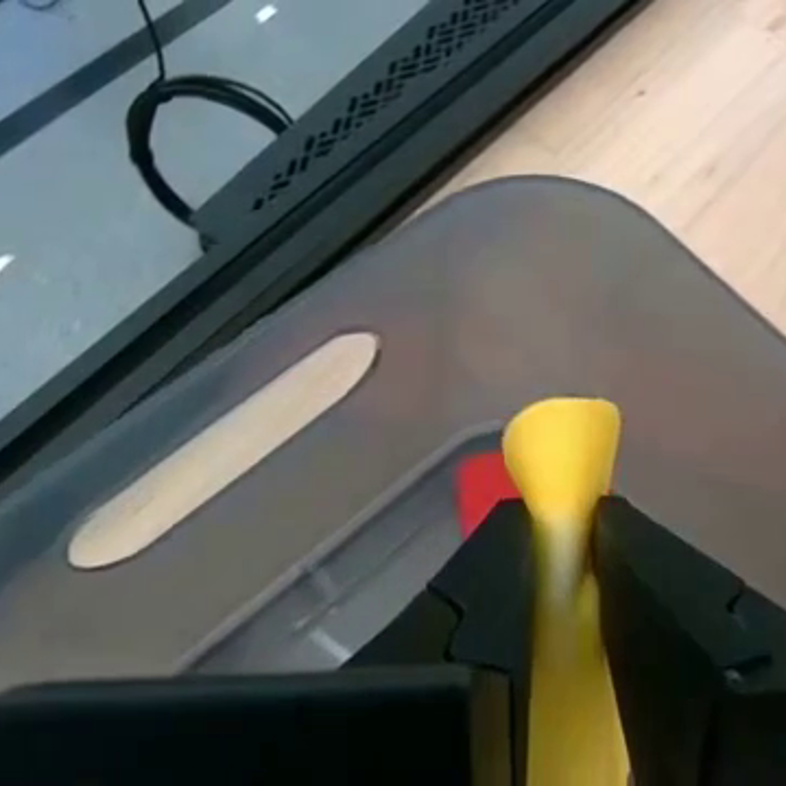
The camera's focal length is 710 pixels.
Depth reading at the yellow spatula (inches)? Tell me briefly.
4.3 inches.

Determine the lateral and vertical displacement of the end effector required to align it with the yellow spatula in the gripper frame. [inches] Answer in a sentence.
Translate 0.0 inches to the right and 0.5 inches up.

